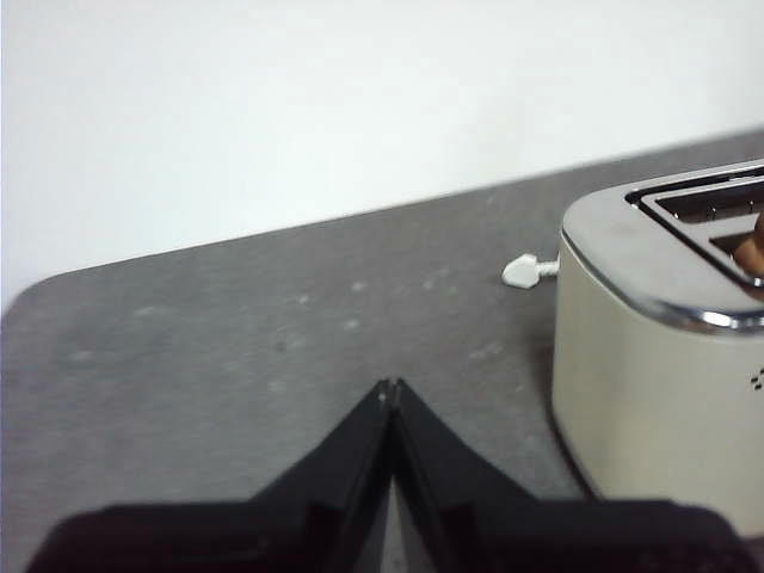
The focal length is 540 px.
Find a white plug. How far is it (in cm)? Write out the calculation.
Pixel: (523, 273)
Edges: (529, 288), (531, 255)
Apparent size = √((531 - 529)² + (288 - 255)²) = 33 px
Real size ≈ 3.6 cm
Distance = focal length × real size / apparent size = 540 × 3.6 / 33 = 58.9 cm
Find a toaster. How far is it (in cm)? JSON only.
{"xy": [659, 393], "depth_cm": 26.7}
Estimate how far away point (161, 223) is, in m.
0.747
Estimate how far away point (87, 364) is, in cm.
57.1
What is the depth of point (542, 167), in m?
0.821
